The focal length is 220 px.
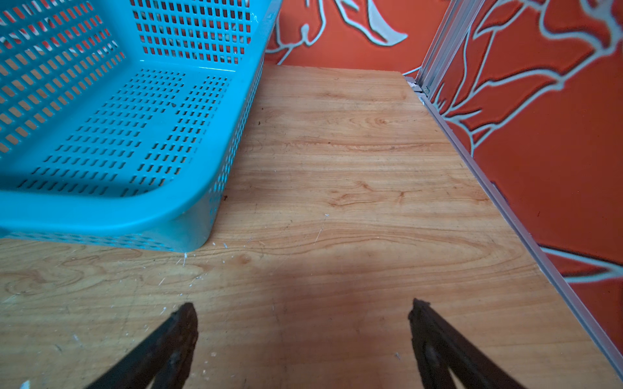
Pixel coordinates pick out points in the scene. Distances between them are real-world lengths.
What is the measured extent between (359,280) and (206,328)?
116 mm

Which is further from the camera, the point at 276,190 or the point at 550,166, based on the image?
the point at 550,166

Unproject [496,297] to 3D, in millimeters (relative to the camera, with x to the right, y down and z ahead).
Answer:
(157, 84, 177)

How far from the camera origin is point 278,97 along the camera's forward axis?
1.066ft

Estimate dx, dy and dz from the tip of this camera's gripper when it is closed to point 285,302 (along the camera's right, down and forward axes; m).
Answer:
(-0.013, 0.029, 0.067)

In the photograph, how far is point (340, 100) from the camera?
33.9 centimetres

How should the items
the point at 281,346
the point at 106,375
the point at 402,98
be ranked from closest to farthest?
1. the point at 106,375
2. the point at 281,346
3. the point at 402,98

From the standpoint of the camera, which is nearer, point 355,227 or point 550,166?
point 355,227

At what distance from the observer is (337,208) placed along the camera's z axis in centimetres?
21.5

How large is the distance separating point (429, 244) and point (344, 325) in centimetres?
10.7

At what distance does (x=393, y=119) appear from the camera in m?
0.319

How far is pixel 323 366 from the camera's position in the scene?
14.1 centimetres

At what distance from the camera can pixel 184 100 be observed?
296mm

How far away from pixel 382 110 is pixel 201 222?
0.295 m

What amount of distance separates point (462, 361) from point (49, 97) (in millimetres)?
385

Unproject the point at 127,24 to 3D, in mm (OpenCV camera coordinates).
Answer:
(-254, -219, 313)

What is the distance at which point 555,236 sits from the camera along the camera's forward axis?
0.253 meters

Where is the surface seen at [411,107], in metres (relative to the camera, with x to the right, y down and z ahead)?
(0.171, -0.119, 0.346)

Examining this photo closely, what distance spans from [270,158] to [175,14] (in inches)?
9.92

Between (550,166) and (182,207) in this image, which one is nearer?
(182,207)

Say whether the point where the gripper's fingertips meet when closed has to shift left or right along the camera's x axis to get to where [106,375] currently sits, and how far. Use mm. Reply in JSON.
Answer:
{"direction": "left", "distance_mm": 53}

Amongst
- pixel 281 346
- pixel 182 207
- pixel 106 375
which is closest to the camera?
pixel 106 375

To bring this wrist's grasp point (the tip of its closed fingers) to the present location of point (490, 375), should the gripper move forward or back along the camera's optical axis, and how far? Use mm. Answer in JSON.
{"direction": "back", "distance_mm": 36}

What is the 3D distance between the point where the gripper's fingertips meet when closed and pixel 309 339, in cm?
7.2

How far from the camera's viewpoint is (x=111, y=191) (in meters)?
0.201

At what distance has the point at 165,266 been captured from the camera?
169mm

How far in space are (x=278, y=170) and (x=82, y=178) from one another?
18.5cm
